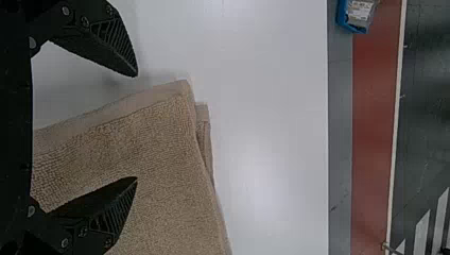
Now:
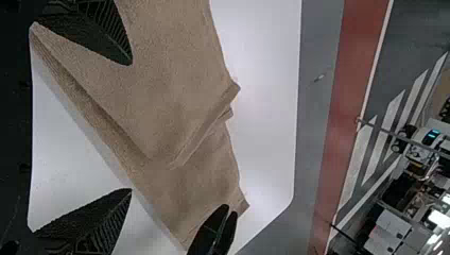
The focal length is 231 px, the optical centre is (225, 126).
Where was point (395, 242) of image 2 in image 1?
out of view
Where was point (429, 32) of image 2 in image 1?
[438, 153]
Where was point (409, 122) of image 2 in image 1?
[445, 245]
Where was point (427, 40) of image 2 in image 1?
[438, 160]
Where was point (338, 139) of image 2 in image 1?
out of view
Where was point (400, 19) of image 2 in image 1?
[407, 145]
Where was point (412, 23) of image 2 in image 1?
[419, 147]
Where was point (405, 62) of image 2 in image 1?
[422, 181]
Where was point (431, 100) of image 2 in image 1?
out of view
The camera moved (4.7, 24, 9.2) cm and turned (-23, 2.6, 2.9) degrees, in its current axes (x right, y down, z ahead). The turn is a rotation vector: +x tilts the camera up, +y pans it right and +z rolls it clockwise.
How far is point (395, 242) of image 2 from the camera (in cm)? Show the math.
Match in image 1: out of view, so can't triangulate
Depth ≈ 687.2 cm
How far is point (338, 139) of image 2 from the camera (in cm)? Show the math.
Match in image 1: out of view, so can't triangulate
Depth ≈ 305.4 cm
